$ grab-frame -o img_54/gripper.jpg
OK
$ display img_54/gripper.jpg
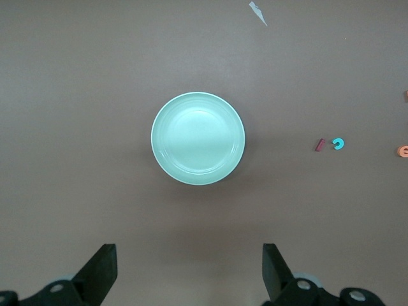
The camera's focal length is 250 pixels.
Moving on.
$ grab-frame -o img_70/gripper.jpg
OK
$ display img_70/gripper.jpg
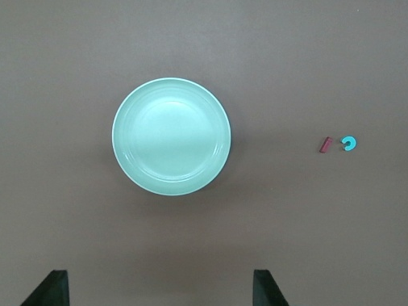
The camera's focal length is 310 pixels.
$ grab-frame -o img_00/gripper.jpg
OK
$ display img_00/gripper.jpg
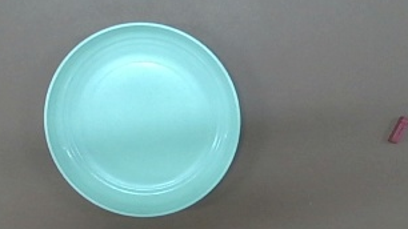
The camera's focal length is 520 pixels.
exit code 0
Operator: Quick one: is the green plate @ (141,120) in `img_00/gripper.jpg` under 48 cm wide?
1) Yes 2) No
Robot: 1) Yes
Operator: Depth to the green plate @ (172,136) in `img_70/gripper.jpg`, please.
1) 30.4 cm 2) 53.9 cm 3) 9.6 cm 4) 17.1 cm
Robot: 2) 53.9 cm
